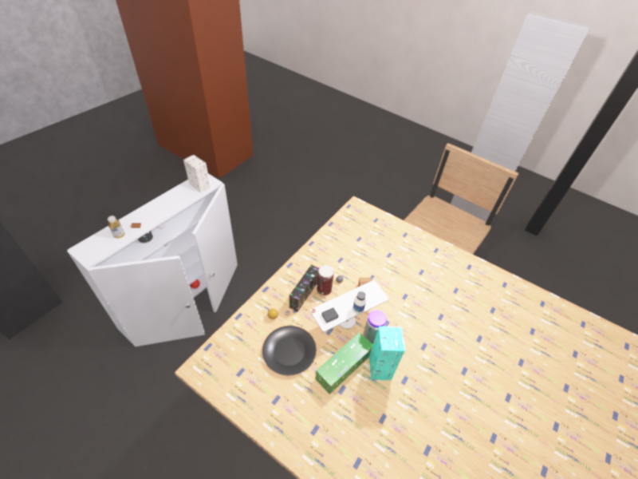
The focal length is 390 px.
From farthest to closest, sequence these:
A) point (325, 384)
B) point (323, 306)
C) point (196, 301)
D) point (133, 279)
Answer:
point (196, 301) → point (133, 279) → point (323, 306) → point (325, 384)

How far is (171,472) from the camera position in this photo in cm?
181.0

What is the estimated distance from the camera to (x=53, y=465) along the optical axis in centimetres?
180.6

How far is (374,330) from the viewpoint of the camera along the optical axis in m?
1.269

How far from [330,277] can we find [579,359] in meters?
0.922

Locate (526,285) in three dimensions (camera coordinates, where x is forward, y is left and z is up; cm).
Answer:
(158.4, -84.5, -18.7)

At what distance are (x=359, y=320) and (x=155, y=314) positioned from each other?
1.180 metres

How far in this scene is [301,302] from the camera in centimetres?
143.5

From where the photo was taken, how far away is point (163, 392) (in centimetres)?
205.4

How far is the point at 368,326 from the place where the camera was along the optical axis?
4.195ft

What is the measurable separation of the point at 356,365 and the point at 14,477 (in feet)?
5.630

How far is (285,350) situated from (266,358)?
2.72 inches

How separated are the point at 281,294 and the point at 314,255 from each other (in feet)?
0.771

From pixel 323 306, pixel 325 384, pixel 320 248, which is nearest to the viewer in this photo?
pixel 325 384

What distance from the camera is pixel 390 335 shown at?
1161mm

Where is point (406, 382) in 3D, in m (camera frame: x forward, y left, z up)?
(1.285, -0.288, -0.470)

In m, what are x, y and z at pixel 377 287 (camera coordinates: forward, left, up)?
(1.396, -0.210, -0.173)

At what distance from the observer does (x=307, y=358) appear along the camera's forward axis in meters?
1.310

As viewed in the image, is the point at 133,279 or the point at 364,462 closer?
the point at 364,462

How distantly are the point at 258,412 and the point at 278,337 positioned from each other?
0.255 meters

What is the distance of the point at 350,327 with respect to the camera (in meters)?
1.403

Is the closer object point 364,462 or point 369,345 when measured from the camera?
point 364,462

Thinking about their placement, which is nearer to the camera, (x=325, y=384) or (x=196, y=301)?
(x=325, y=384)
